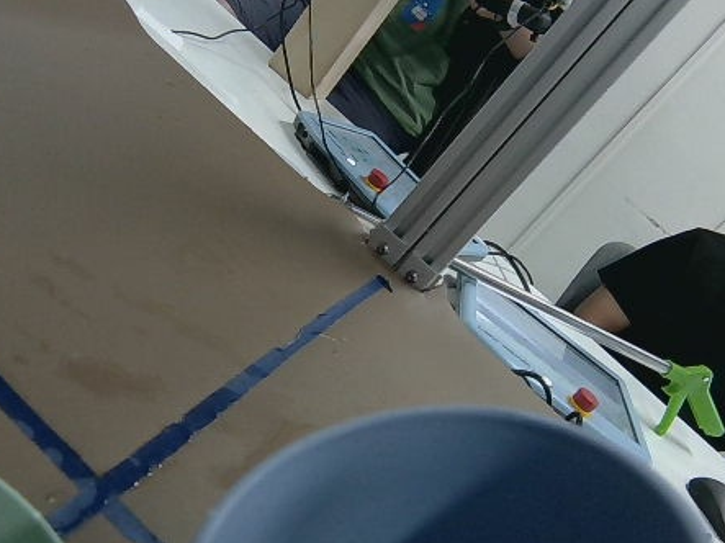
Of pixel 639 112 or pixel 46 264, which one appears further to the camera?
pixel 639 112

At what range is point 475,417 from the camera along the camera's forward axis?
0.615 feet

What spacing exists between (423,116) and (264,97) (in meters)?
0.543

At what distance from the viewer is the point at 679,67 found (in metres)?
2.284

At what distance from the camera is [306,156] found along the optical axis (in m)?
1.047

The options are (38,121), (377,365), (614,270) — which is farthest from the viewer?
(614,270)

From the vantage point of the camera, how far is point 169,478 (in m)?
0.300

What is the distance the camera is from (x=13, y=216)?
1.175 ft

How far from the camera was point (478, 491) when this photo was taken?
0.622ft

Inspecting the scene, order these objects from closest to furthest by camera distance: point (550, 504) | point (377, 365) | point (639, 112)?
1. point (550, 504)
2. point (377, 365)
3. point (639, 112)

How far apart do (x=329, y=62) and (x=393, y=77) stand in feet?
1.073

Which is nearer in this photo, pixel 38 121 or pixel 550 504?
pixel 550 504

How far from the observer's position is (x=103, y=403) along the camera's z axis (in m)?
0.307

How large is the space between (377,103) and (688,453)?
2.911 feet

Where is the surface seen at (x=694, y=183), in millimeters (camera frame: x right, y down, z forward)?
(1037, -274, 2344)

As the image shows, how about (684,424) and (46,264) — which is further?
(684,424)

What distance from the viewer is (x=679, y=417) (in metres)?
1.273

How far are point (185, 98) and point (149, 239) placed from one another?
232 millimetres

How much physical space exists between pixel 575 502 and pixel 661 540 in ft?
0.071

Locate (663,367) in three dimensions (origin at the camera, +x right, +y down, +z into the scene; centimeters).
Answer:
(43.2, 13.7, 108.1)

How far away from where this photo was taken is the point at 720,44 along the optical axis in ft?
7.346

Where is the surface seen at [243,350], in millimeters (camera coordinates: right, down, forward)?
(-63, 42, 399)

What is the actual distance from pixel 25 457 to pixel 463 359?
1.223ft
